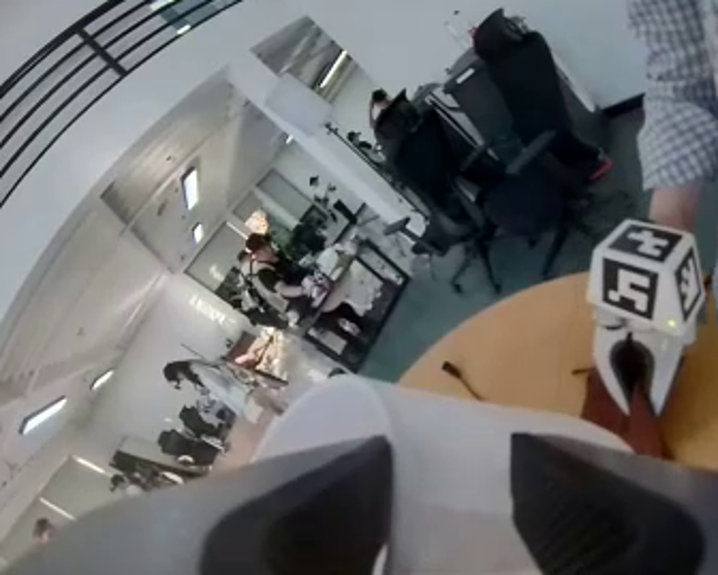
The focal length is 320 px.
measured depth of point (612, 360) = 10.4 inches
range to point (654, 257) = 7.0 inches
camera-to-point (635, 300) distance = 8.0 inches
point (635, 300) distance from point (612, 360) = 3.9 inches
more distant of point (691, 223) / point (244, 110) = point (244, 110)
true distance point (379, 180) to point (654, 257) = 93.2 inches
